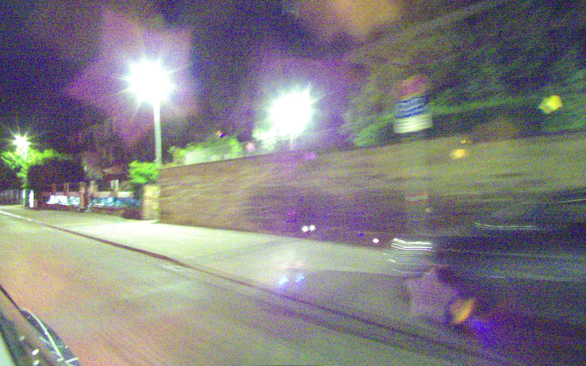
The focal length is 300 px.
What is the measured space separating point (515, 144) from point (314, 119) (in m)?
16.1

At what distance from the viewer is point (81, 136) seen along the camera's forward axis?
119 feet

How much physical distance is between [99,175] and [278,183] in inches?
1325

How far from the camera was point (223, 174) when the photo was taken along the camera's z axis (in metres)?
10.8

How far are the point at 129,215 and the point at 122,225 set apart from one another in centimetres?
480

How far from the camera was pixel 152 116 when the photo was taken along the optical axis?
962 inches

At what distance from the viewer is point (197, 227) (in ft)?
36.0

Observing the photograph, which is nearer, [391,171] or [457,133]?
[457,133]

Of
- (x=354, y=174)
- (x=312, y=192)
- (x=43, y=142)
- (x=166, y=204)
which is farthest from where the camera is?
(x=43, y=142)

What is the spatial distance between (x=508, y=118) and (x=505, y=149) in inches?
65.1

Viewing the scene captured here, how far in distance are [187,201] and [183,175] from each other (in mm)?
1021

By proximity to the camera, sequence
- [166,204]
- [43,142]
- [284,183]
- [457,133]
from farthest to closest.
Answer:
1. [43,142]
2. [166,204]
3. [284,183]
4. [457,133]

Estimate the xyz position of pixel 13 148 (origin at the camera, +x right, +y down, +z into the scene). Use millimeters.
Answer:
(-27529, -3262, 30489)

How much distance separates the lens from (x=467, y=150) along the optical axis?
6475mm

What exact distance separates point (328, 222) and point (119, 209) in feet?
44.4

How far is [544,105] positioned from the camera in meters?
6.84

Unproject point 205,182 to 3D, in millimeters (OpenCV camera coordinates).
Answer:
(-3085, 10, 11324)

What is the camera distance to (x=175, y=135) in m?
26.4

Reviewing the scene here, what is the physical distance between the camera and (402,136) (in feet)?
28.1

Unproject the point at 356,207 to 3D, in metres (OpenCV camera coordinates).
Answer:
(1.77, 0.64, 7.86)

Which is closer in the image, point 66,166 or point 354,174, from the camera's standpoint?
point 354,174

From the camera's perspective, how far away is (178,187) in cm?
1215

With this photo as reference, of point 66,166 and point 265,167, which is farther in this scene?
point 66,166
